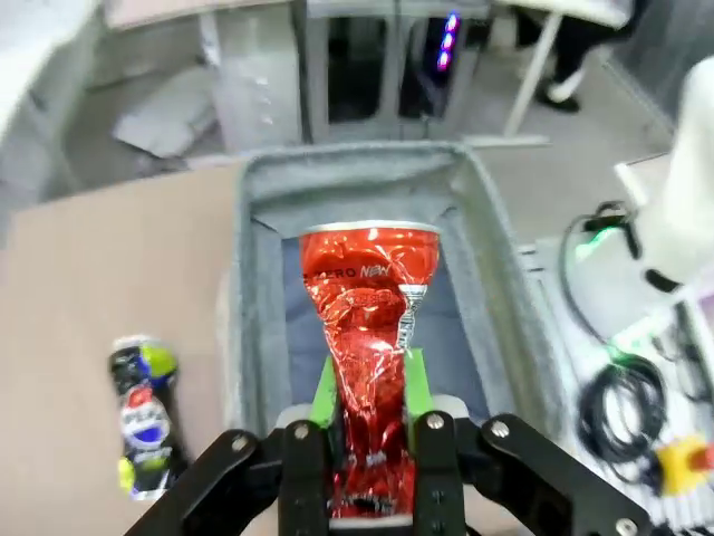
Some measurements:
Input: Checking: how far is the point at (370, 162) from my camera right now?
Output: 390 millimeters
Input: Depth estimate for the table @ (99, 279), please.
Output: 368 millimeters
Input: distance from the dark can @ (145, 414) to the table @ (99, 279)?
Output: 181 millimeters
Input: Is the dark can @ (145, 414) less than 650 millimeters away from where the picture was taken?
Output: Yes
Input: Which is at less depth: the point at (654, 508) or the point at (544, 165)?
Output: The point at (654, 508)
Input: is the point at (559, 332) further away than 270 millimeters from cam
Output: Yes
